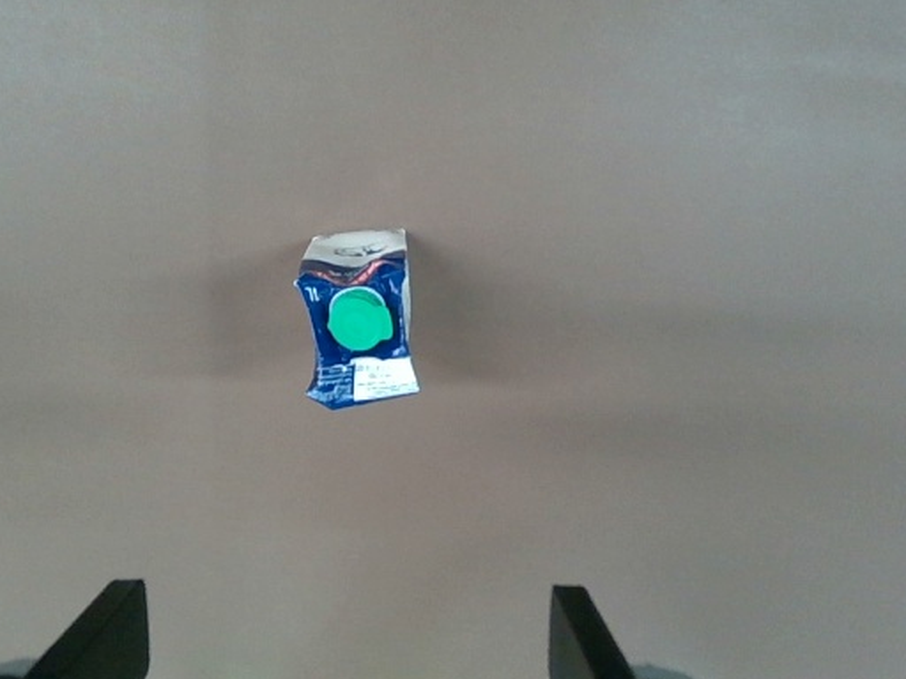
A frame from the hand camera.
<question>The green cap at (358, 313) is how far from the camera in inches? Answer in JSON.</question>
<answer>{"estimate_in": 14.4}</answer>
<question>In the wrist cam view, is the green cap at (358, 313) up or down from where the gripper points, and by how much in inches? Answer in JSON. Count down as positive.</question>
<answer>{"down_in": -2.2}</answer>
